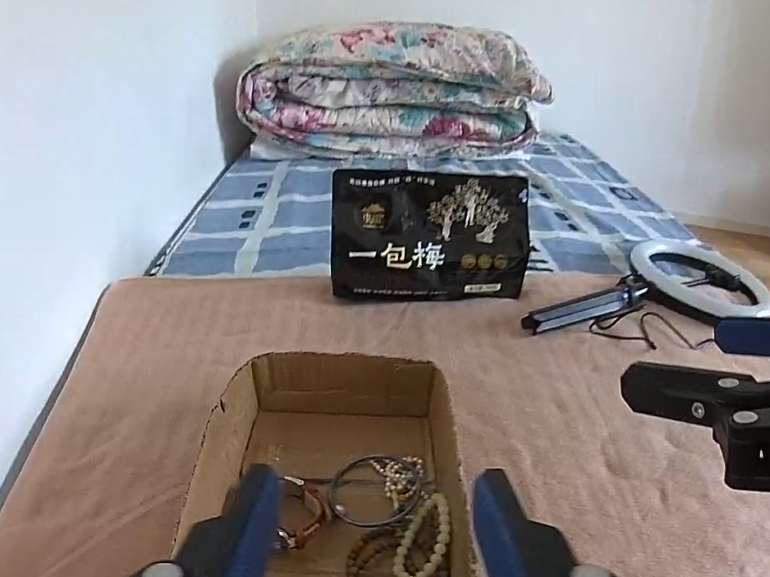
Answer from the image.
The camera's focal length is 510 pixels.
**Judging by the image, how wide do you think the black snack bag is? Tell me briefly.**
The black snack bag measures 15.0 centimetres across.

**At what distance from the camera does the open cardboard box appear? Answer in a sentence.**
The estimated depth of the open cardboard box from the camera is 38.0 centimetres.

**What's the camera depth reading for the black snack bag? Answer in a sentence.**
Looking through the camera, the black snack bag is about 57.4 centimetres away.

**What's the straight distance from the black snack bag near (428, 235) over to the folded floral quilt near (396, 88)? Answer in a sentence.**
distance from the black snack bag to the folded floral quilt is roughly 67.0 centimetres

